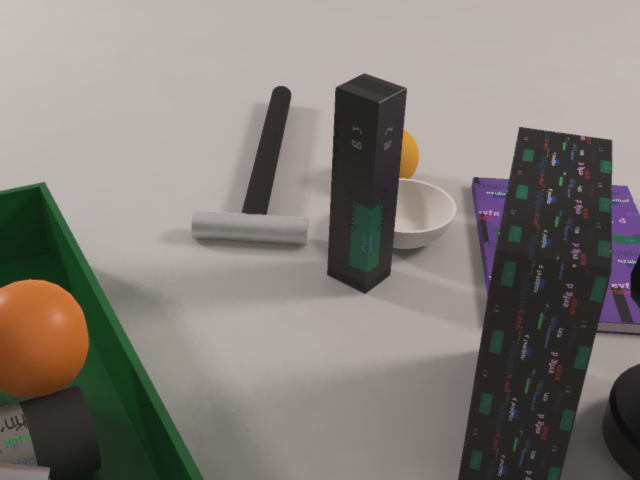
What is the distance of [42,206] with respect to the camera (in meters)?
0.849

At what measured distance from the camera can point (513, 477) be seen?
628mm

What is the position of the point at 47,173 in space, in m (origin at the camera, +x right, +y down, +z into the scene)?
(-0.291, -0.071, 1.008)

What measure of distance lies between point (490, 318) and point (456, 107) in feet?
2.138

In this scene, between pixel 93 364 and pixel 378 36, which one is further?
pixel 378 36

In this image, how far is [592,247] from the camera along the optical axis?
0.544 m

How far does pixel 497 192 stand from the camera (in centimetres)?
98.0

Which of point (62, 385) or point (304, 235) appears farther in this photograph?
point (304, 235)

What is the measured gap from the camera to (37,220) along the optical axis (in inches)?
33.65

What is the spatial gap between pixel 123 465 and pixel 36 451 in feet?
0.242

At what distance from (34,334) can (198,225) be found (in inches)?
12.15

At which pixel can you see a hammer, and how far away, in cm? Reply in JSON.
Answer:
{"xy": [258, 192], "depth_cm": 93.9}

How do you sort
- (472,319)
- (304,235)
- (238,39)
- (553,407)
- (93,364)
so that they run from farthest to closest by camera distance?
(238,39) → (304,235) → (472,319) → (93,364) → (553,407)

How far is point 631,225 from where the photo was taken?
934mm

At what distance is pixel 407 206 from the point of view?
951 mm

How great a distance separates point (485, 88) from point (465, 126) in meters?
0.119

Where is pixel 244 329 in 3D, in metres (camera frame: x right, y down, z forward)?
(-0.064, 0.076, 0.799)

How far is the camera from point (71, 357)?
2.034ft
